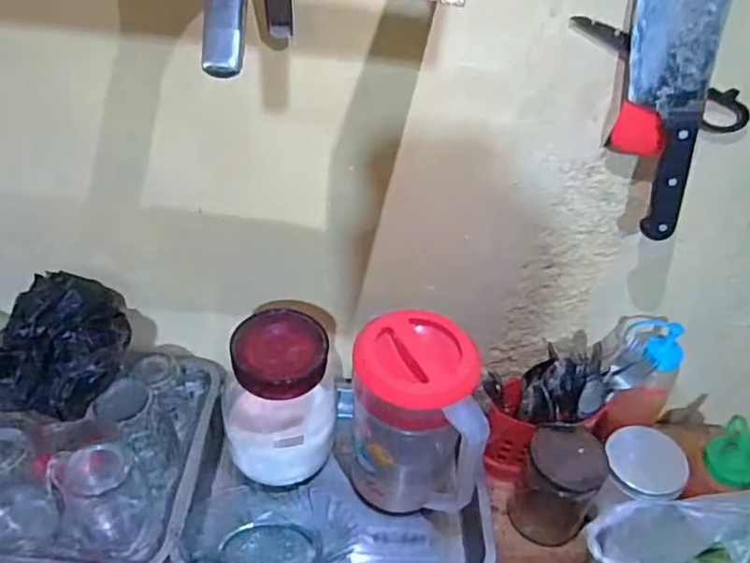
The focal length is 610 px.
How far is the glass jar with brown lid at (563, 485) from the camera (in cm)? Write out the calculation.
Endpoints: (584, 428), (528, 540)
Physical size ≈ 14.1 cm
Size in pixels = sqrt((584 - 528)^2 + (540 - 428)^2) = 125 px
Distance from the camera = focal length * physical size / size in pixels = 610 * 14.1 / 125 = 68.8 cm
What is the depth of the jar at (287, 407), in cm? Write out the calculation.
Endpoints: (281, 307), (277, 486)
Physical size ≈ 20.2 cm
Size in pixels = sqrt((281 - 277)^2 + (486 - 307)^2) = 179 px
Distance from the camera = focal length * physical size / size in pixels = 610 * 20.2 / 179 = 68.8 cm
